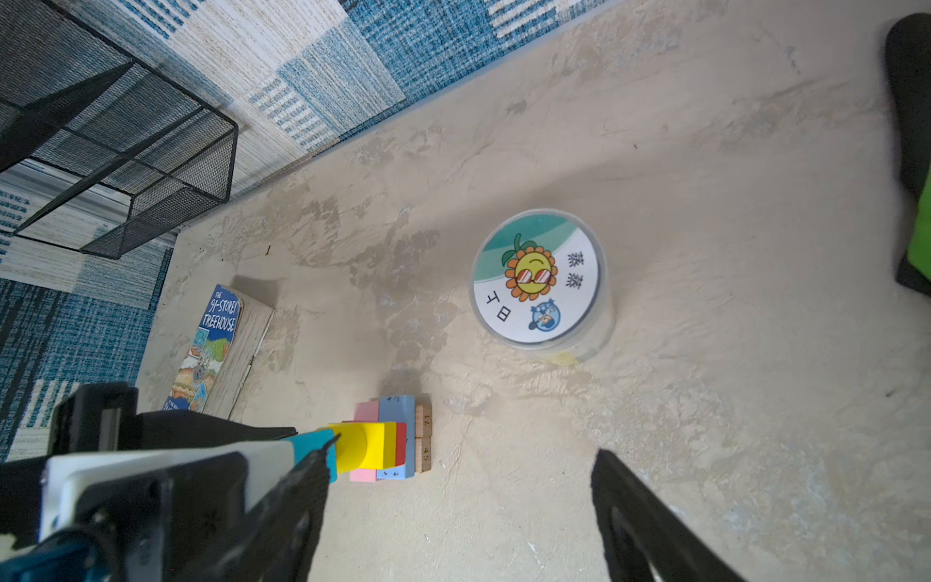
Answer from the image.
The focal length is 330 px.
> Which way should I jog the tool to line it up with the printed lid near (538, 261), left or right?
right
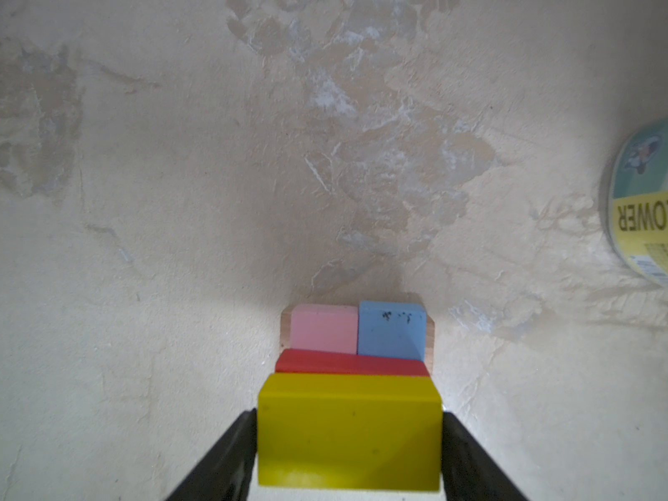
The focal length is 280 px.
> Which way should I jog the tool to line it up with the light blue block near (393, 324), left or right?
right
